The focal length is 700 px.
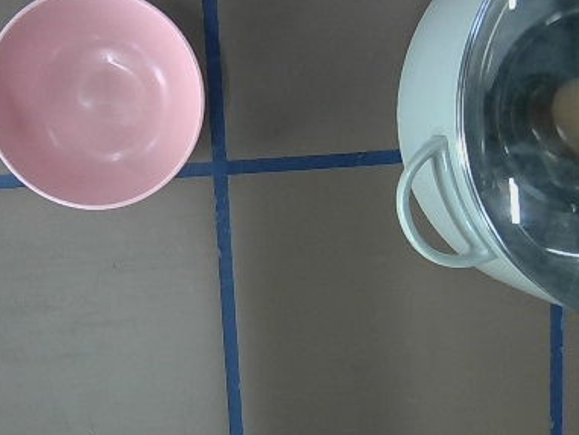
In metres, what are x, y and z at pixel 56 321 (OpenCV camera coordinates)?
(-0.166, 0.074, 0.492)

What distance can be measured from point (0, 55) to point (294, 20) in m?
0.192

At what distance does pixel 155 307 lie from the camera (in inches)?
19.58

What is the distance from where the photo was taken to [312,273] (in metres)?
0.504

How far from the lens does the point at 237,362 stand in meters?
0.508

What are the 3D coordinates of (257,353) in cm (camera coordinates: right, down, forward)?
(-2.3, 9.9, 50.8)

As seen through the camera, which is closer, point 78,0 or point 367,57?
point 78,0

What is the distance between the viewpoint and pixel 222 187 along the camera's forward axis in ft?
1.609

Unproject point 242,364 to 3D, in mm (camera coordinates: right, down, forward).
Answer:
(-34, 106, 508)

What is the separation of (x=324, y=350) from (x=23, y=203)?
238mm

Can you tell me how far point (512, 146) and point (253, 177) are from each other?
0.173 m

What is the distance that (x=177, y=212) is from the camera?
0.490m

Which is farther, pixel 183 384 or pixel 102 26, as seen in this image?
pixel 183 384

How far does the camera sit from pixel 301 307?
19.96 inches

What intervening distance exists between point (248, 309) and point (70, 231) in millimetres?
137

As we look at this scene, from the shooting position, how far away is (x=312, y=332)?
51.0cm

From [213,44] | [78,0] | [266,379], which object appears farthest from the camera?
[266,379]

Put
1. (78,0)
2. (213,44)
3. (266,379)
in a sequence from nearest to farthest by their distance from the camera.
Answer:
(78,0) → (213,44) → (266,379)

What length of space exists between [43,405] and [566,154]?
0.399m

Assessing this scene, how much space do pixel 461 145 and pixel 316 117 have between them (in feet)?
0.463

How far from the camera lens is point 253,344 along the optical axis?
50.7cm

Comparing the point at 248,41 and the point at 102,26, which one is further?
the point at 248,41

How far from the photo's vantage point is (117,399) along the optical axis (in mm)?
504
